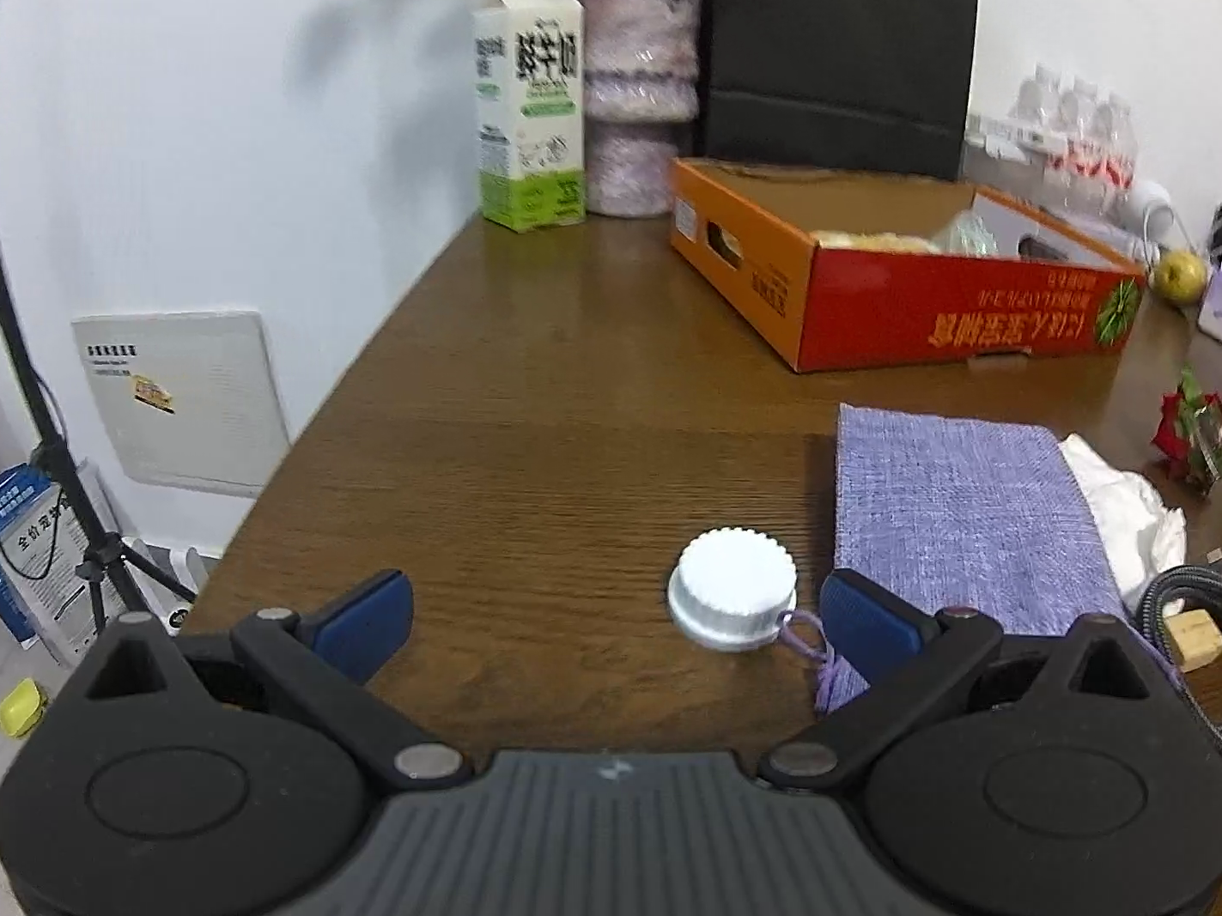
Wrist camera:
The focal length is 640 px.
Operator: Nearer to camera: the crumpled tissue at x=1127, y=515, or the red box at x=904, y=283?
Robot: the crumpled tissue
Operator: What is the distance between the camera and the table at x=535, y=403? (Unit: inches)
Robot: about 12.0 in
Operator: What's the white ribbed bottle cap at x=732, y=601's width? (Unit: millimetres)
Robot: about 37 mm
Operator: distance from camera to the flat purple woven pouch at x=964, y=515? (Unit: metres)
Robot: about 0.192 m
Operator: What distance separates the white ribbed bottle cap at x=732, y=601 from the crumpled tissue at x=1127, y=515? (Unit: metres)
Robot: about 0.191 m
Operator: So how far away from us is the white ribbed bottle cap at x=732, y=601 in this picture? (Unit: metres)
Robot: about 0.182 m
